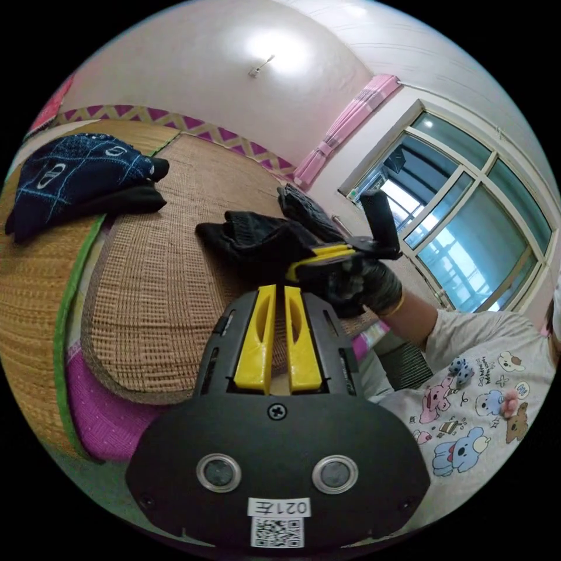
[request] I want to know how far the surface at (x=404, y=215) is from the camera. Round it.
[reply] 356 cm
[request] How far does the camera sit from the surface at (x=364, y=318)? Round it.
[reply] 48 cm
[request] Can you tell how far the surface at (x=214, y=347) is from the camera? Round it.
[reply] 7 cm
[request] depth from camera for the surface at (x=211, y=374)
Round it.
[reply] 6 cm
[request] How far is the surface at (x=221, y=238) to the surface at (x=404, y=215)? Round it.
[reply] 512 cm
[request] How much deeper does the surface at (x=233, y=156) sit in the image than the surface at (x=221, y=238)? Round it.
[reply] 86 cm
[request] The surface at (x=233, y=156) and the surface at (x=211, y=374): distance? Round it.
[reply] 162 cm
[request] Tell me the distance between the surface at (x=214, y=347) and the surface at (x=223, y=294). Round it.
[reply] 18 cm
